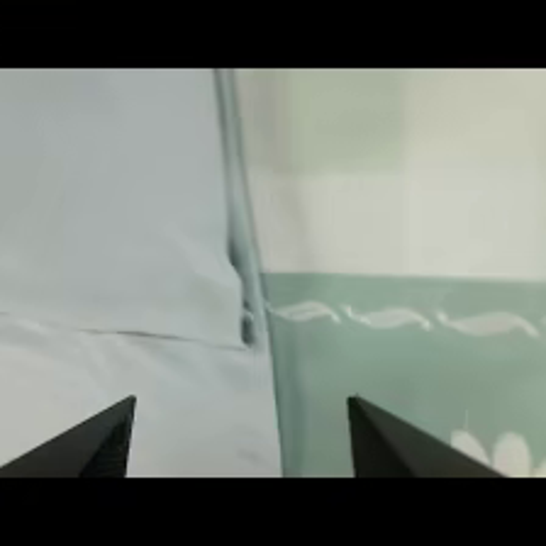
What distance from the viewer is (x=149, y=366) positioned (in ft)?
1.019

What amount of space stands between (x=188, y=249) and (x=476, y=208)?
120 mm

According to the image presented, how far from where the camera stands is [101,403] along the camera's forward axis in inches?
13.59

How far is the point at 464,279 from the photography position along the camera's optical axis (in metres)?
0.206

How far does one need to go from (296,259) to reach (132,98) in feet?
0.296

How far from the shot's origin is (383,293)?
0.735ft

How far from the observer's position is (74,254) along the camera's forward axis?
282 millimetres

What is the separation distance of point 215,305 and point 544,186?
0.143 meters

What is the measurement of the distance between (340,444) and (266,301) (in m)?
0.091

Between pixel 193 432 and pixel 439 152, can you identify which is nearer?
pixel 439 152

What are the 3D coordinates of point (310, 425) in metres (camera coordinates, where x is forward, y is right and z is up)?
(0.286, 0.038, -0.063)

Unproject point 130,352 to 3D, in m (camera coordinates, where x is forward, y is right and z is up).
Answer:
(0.309, -0.059, -0.027)

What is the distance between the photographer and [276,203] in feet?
0.717

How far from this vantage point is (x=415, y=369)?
0.239 metres

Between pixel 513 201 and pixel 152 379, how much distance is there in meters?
0.206

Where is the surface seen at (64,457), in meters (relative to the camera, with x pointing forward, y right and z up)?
(0.142, -0.044, -0.039)

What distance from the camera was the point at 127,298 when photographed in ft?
0.934

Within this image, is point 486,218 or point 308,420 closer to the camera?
point 486,218

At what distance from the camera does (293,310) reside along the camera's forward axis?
0.247 meters

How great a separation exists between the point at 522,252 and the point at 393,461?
0.294 feet

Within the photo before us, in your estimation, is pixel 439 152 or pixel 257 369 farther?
pixel 257 369
